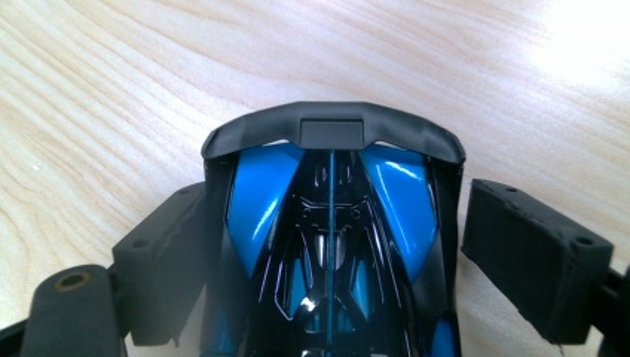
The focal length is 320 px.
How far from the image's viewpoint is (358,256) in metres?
0.07

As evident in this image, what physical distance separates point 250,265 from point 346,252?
0.02 meters

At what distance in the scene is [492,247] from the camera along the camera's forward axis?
7.9 cm

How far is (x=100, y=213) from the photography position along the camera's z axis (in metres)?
0.12

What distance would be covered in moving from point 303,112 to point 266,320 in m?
0.05

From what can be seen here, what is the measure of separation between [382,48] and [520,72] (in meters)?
0.06

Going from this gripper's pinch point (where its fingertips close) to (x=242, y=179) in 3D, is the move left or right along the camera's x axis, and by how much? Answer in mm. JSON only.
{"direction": "left", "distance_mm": 25}

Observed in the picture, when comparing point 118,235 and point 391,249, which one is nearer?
point 391,249

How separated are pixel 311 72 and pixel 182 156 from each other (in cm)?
6.2

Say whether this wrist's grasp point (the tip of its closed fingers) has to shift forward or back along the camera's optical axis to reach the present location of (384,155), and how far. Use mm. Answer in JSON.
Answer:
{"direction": "back", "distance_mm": 38}

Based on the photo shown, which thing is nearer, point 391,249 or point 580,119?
point 391,249

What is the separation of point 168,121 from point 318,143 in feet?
0.27

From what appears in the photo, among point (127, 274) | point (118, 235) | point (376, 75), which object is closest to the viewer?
point (127, 274)

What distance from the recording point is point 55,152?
124 mm

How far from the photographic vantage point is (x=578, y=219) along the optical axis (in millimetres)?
109

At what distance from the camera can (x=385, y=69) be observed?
134 millimetres

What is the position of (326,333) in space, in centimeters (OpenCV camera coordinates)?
(0.2, 3.2, 6.6)

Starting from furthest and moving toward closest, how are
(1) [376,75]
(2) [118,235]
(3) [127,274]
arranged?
(1) [376,75], (2) [118,235], (3) [127,274]

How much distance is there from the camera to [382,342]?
0.07 metres

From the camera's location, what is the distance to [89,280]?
2.27 inches

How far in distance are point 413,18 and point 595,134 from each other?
0.09m

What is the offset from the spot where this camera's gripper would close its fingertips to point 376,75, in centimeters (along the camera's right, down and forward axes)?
(1.7, -4.9, 2.1)

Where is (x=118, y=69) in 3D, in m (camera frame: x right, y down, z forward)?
(-0.085, -0.047, 0.138)

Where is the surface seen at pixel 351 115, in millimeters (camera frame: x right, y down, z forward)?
(9, -15, 75)

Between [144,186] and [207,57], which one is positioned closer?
[144,186]

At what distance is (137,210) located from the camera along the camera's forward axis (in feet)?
0.38

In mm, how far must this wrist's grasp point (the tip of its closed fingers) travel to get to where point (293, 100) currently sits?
45
